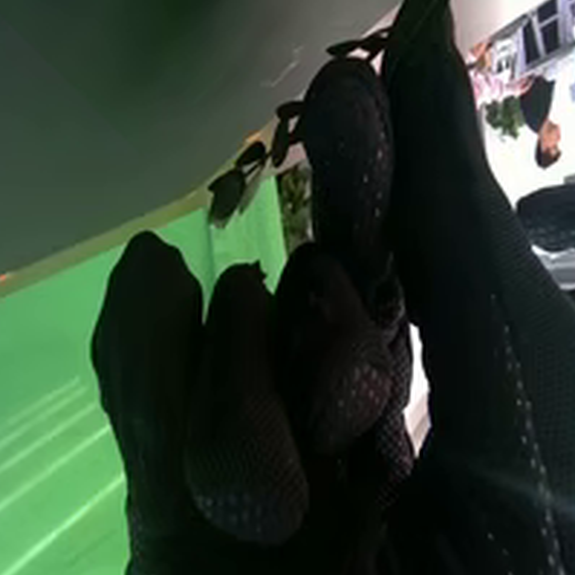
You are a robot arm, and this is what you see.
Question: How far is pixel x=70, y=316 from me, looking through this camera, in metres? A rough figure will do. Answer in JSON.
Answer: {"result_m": 1.00}

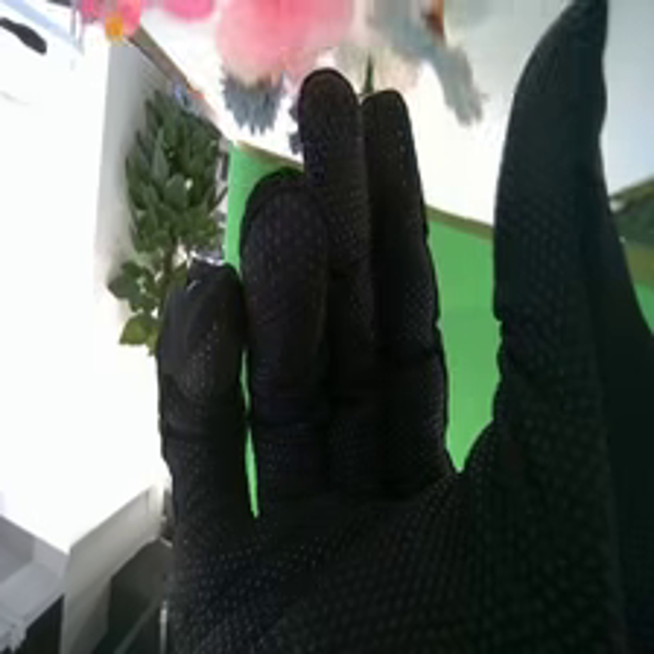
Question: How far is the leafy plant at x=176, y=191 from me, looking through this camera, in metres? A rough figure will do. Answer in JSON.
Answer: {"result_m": 2.69}

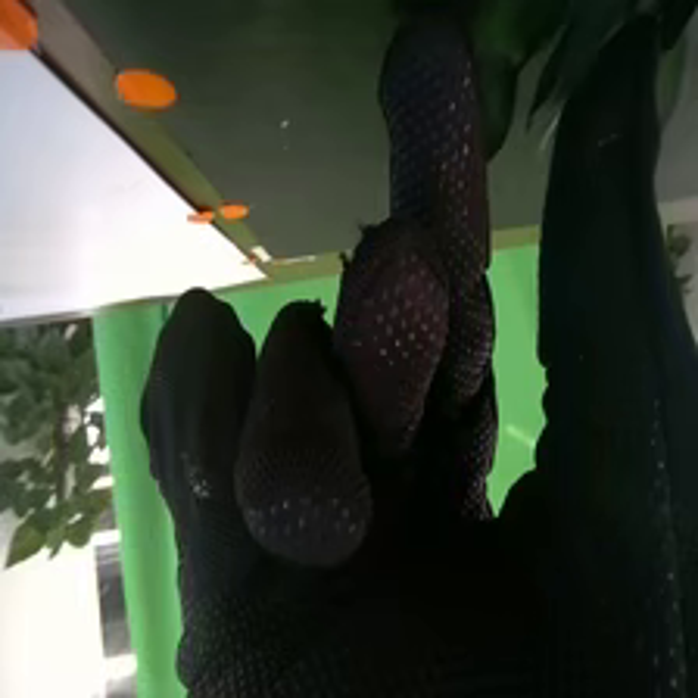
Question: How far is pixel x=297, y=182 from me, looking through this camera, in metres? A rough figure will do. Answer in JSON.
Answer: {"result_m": 0.16}

